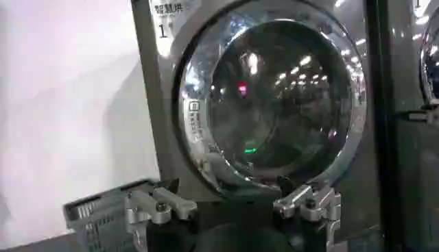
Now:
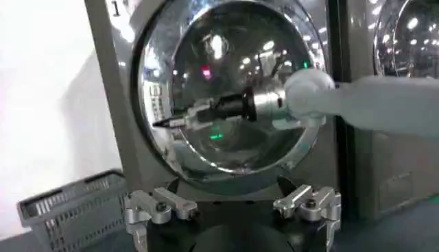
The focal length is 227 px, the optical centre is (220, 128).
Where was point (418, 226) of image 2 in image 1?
out of view
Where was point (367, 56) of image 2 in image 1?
[412, 69]
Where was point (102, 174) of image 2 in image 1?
[137, 182]
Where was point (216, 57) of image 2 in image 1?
[252, 73]
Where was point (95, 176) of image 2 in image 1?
[131, 184]
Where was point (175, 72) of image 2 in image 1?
[212, 88]
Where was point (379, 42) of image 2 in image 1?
[426, 56]
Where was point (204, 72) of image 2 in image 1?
[240, 88]
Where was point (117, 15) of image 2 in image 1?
[163, 37]
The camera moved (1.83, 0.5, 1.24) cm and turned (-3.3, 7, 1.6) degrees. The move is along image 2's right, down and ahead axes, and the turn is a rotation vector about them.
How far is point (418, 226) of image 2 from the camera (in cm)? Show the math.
Match in image 1: out of view, so can't triangulate
Depth by eye ≈ 83.4 cm
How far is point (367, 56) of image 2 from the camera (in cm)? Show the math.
Match in image 1: (412, 69)
Lens distortion: small
Corrected for the turn = (412, 69) rotated by (3.3, -7, -1.6) degrees = (370, 56)
Shift in x = 370 − 367 = 3 px, too small to triangulate
Depth by eye ≈ 82.2 cm
